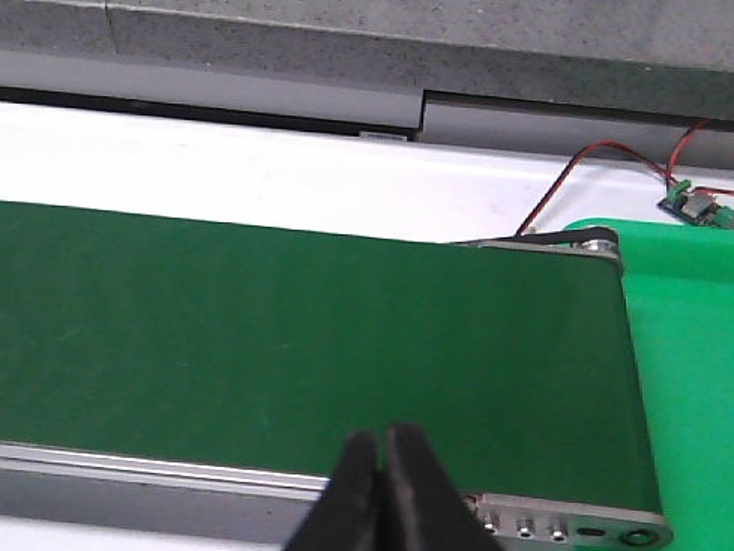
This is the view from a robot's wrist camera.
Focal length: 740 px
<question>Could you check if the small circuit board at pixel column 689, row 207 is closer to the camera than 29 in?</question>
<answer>Yep</answer>
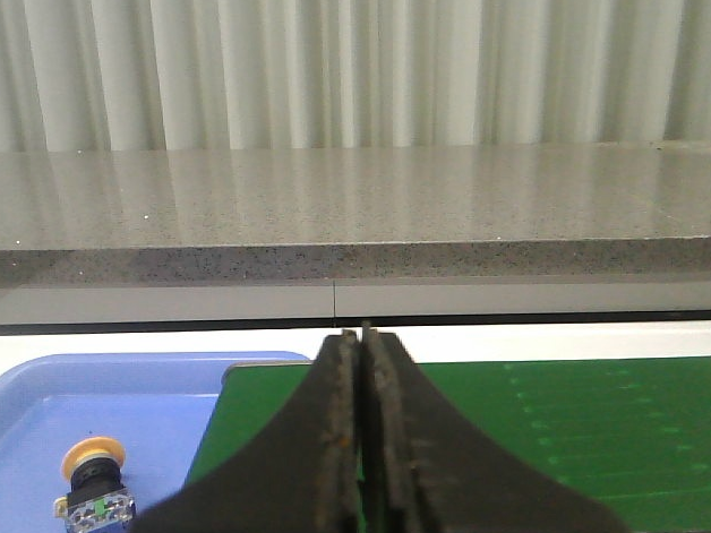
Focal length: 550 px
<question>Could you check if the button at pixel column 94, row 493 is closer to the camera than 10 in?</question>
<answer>Nope</answer>
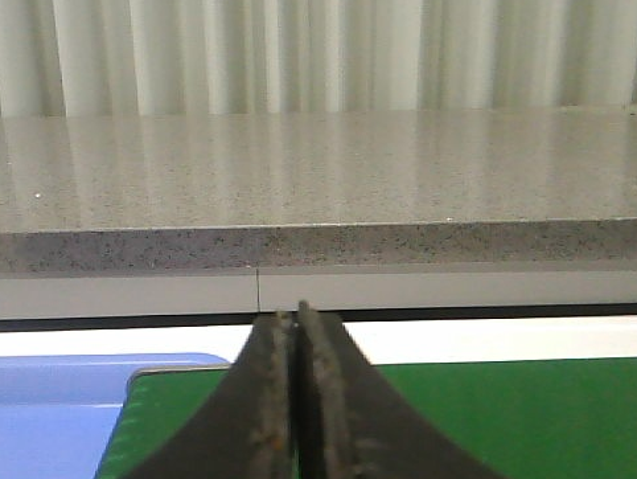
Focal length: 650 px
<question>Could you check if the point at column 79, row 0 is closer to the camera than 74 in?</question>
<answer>Yep</answer>
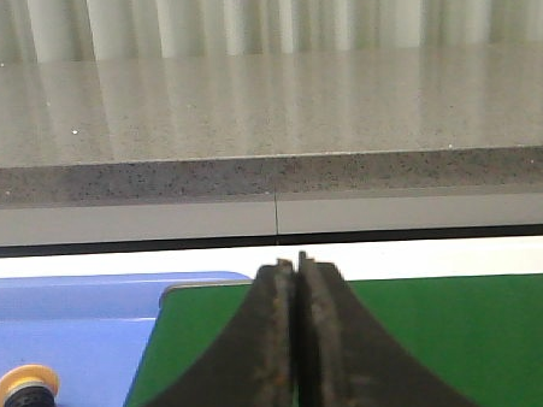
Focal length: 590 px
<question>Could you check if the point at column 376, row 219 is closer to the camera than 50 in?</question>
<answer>Yep</answer>
